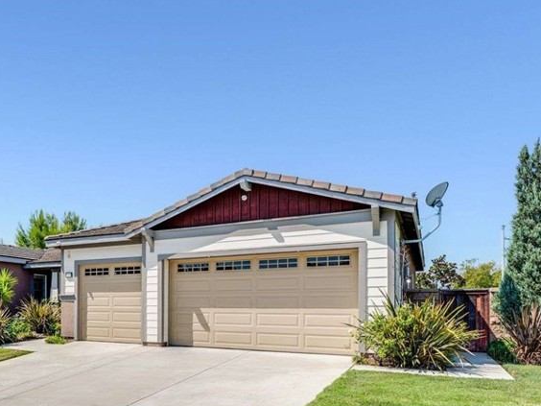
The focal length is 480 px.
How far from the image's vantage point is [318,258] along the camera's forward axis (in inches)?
476

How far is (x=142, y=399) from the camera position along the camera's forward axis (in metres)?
7.43

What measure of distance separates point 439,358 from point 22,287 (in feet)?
62.3

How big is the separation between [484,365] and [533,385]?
246 centimetres

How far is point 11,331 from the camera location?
14.4 m

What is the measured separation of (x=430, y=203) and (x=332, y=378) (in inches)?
263

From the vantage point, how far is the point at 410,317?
10209 millimetres

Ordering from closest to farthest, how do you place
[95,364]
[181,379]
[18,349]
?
[181,379]
[95,364]
[18,349]

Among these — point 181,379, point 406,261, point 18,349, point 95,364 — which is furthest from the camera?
point 406,261

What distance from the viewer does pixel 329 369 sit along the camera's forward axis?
9859 mm

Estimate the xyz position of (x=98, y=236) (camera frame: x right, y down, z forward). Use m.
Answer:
(-5.37, 1.05, 14.22)

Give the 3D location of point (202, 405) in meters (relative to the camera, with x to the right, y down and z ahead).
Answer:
(-1.04, 3.09, 7.00)

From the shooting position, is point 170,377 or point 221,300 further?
point 221,300

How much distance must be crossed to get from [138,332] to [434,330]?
320 inches

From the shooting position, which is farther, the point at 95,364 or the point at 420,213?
the point at 420,213

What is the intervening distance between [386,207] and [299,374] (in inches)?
172

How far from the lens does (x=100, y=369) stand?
1006cm

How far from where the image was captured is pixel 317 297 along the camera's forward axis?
11.9m

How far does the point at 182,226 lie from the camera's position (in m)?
13.4

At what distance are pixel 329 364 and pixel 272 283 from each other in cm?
271

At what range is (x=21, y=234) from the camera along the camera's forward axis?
3213 centimetres

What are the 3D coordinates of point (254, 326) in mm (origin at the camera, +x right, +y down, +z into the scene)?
(-447, 3278, 12405)

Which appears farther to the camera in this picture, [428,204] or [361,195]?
[428,204]
